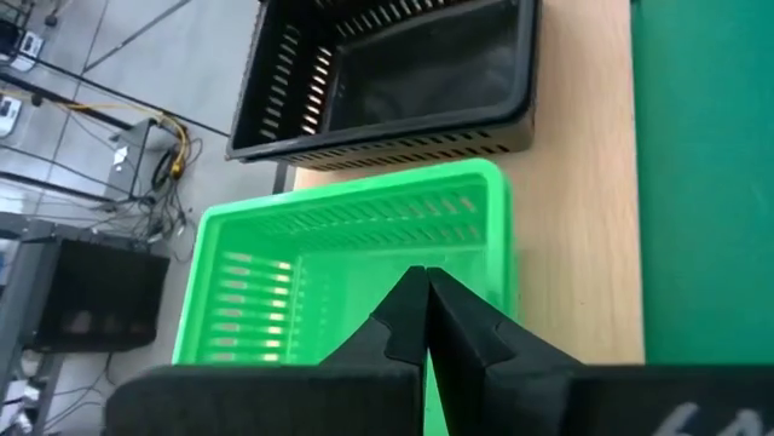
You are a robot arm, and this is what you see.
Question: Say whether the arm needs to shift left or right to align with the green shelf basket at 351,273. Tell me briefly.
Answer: Compared with the jaws, the green shelf basket at 351,273 is off to the left.

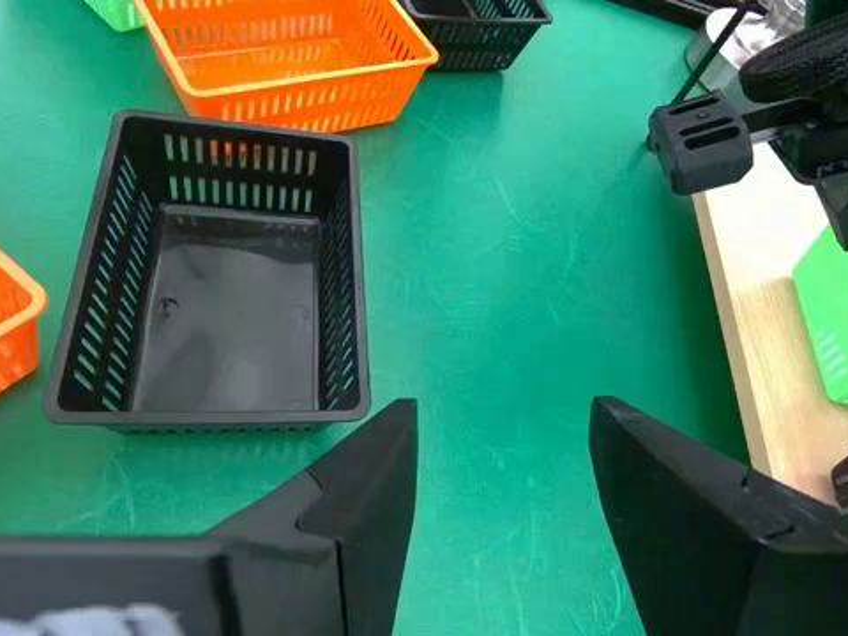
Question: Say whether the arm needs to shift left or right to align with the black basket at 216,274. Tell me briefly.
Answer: Compared with the jaws, the black basket at 216,274 is off to the left.

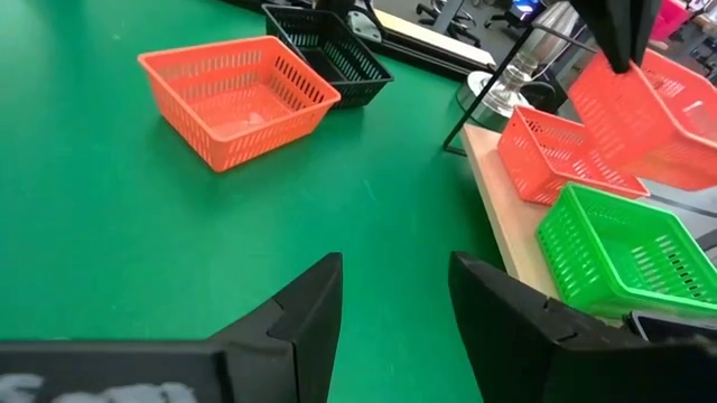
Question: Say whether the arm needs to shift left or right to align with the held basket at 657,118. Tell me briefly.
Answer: Compared with the jaws, the held basket at 657,118 is off to the right.

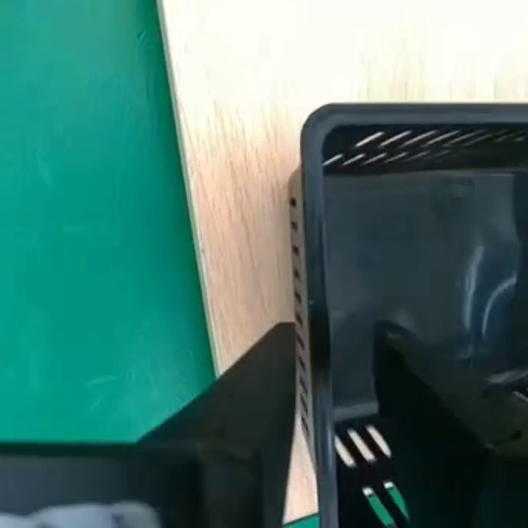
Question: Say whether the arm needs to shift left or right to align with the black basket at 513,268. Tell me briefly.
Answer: Compared with the jaws, the black basket at 513,268 is off to the right.

